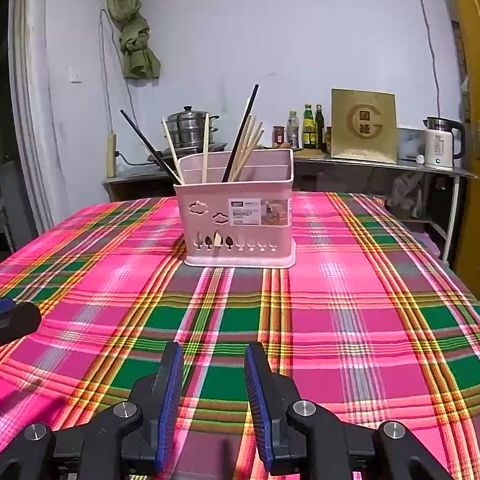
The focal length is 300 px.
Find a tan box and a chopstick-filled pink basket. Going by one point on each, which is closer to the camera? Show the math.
Tan box: at (363, 118), depth: about 99.9 cm
Chopstick-filled pink basket: at (239, 223), depth: about 36.0 cm
Depths: 36.0 < 99.9
Answer: chopstick-filled pink basket
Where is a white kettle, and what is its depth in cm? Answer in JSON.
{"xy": [439, 140], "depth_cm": 91.2}
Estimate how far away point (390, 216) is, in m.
0.506
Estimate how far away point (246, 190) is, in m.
0.337
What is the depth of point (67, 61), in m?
1.026
